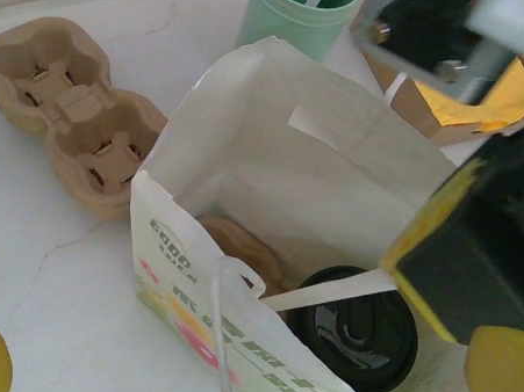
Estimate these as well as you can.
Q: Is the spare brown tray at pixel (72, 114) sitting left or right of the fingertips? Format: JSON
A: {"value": "left"}
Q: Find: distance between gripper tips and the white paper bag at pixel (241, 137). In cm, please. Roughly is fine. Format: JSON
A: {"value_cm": 24}
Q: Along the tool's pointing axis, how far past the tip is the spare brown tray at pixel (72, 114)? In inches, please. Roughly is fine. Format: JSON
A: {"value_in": 13}
